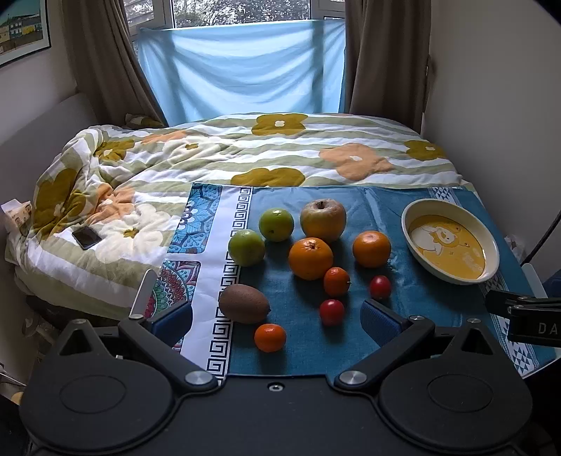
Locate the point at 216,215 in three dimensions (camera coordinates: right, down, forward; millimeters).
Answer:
(-112, -51, 481)

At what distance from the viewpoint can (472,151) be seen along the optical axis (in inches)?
37.91

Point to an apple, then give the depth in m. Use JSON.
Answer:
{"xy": [323, 220], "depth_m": 0.385}

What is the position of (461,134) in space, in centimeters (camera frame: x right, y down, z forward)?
(96.4, -56.4, 102.2)

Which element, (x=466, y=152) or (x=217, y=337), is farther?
(x=466, y=152)

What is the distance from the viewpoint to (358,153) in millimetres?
1015

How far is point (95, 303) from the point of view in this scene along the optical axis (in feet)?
2.100

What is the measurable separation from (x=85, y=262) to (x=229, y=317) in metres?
0.624

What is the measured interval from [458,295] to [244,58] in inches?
65.52

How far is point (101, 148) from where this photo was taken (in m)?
1.051

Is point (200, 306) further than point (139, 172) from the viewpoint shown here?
No

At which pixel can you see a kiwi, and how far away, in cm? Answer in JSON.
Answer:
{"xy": [244, 303], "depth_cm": 31.2}

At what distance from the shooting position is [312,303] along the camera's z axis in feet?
1.135

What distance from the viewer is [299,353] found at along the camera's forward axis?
0.975 ft

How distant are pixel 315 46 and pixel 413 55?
24.41 inches

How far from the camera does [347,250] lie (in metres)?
0.410

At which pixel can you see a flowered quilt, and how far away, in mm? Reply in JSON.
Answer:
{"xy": [245, 151], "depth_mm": 1085}

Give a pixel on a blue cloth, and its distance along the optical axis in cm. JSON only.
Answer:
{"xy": [309, 351], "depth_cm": 29.8}

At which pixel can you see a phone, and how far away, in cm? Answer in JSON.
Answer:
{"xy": [87, 237], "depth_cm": 73.5}

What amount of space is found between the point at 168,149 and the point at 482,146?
1480mm

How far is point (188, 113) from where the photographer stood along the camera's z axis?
157.3cm
